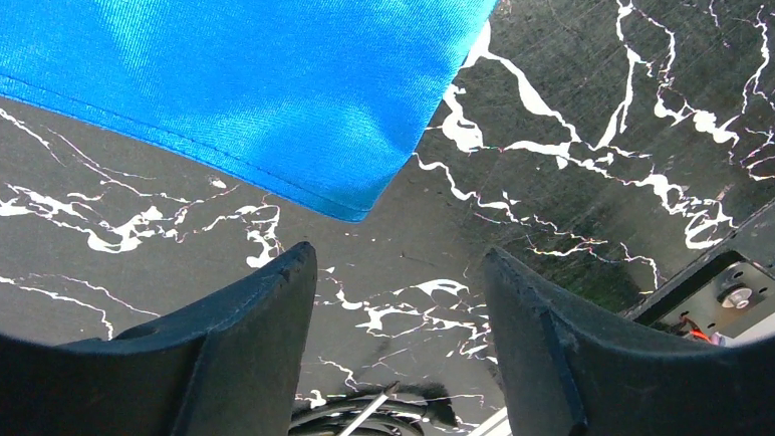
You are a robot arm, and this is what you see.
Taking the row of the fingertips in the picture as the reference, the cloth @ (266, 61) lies above it.
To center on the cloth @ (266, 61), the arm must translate left.
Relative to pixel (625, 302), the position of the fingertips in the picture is higher.
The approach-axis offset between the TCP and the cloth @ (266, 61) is 33mm.
